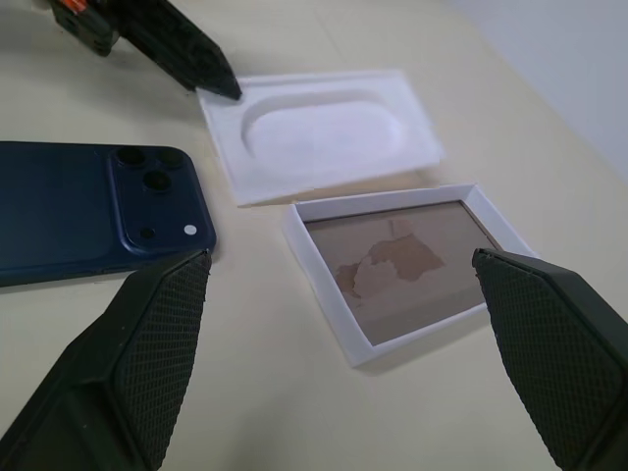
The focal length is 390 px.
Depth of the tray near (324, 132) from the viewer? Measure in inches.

10.7 inches

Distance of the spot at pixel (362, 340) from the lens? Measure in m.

0.175 meters

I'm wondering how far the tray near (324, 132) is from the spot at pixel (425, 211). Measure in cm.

9.1 centimeters

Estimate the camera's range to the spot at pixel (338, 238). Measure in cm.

22.9 centimeters

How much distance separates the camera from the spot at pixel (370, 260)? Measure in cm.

22.8 centimeters

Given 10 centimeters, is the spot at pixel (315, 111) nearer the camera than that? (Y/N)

N

